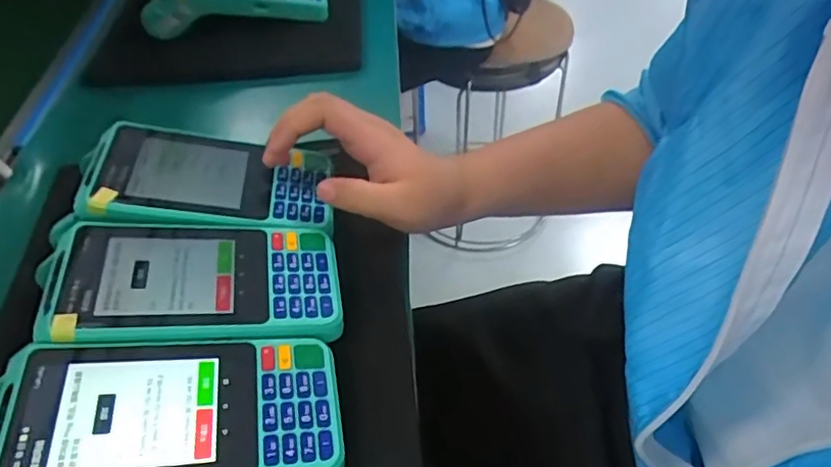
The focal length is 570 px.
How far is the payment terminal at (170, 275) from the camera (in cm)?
32.0
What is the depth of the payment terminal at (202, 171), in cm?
36.7
